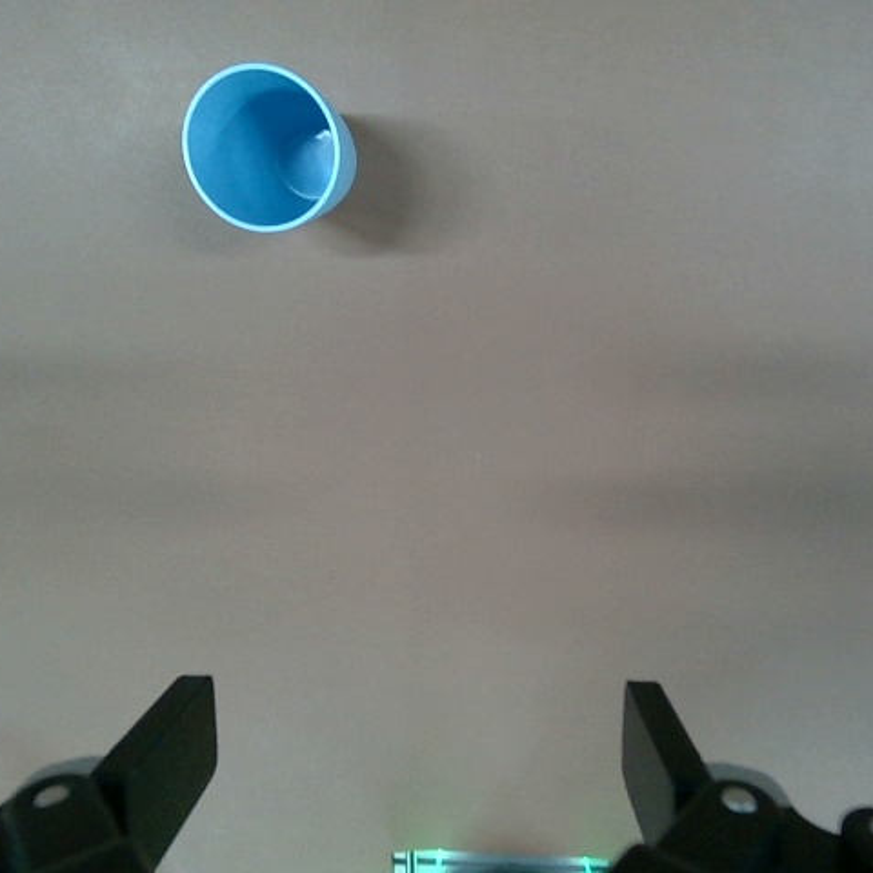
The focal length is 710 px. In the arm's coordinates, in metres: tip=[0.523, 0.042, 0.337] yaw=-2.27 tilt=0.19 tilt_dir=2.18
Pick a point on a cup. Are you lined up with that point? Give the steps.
Cup: at (271, 159)
Spot straight below the gripper: (474, 383)
Error right in the image: about -0.123 m
Error up in the image: about 0.145 m
Image right, in the arm's axes = (cos(yaw), sin(yaw)) = (cos(-2.27), sin(-2.27)) = (-0.644, -0.765)
Image up, in the arm's axes = (-sin(yaw), cos(yaw)) = (0.765, -0.644)
Move = error right * image right + error up * image up = -0.123 * (-0.644, -0.765) + 0.145 * (0.765, -0.644) = (0.190, 0.001) m
New position = tip + move = (0.523, 0.042) + (0.190, 0.001) = (0.713, 0.043) m
Length of the move = sqrt(0.190^2 + 0.001^2) = 0.190 m
Lined up (within 0.02 m)? 0.190 >= 0.02, so no
